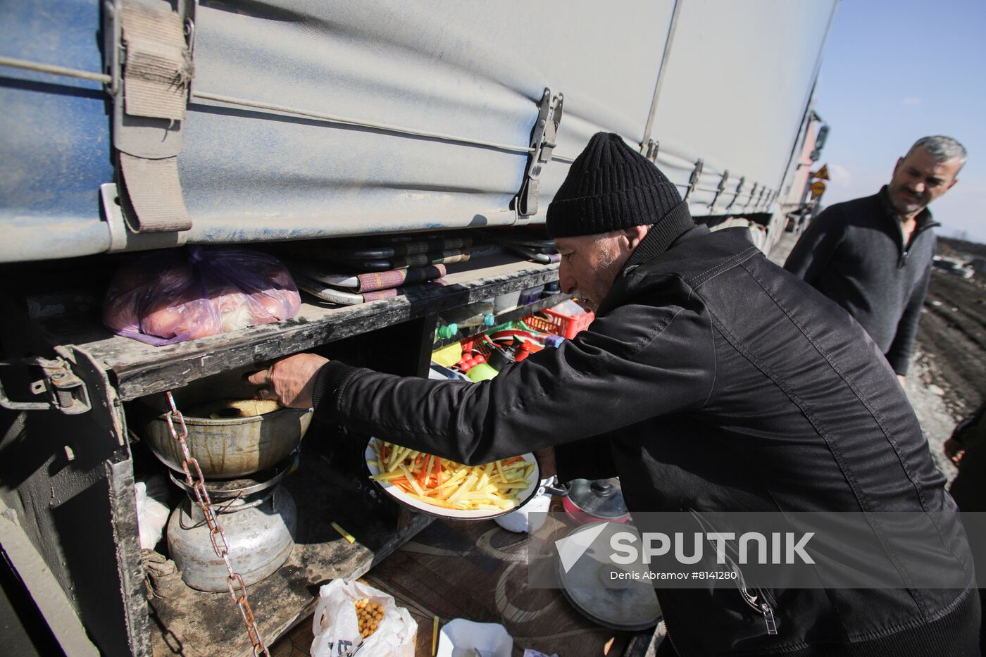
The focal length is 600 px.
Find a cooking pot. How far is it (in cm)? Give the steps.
Position in the image: (222, 434)
Endpoints: (141, 424), (298, 440)
Apparent size = sqrt((298 - 141)^2 + (440 - 424)^2) = 158 px
Real size: about 25.9 cm
Distance = focal length * real size / apparent size = 600 * 25.9 / 158 = 98.4 cm
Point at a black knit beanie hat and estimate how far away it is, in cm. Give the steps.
Position in the image: (610, 191)
Endpoints: (548, 205), (670, 181)
Apparent size = sqrt((670 - 548)^2 + (205 - 181)^2) = 124 px
Real size: about 18.8 cm
Distance = focal length * real size / apparent size = 600 * 18.8 / 124 = 91.0 cm
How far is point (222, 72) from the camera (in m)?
0.639
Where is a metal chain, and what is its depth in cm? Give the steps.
Position in the image: (214, 527)
Endpoints: (167, 393), (261, 653)
Apparent size = sqrt((261 - 167)^2 + (653 - 393)^2) = 276 px
Real size: about 43.1 cm
Distance = focal length * real size / apparent size = 600 * 43.1 / 276 = 93.7 cm
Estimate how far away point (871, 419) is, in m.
0.823
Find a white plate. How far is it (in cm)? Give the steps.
Position in the image: (453, 513)
Endpoints: (371, 479), (530, 497)
Apparent size = sqrt((530 - 371)^2 + (497 - 479)^2) = 160 px
Real size: about 29.8 cm
Distance = focal length * real size / apparent size = 600 * 29.8 / 160 = 111.8 cm
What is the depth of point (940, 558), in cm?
86.0
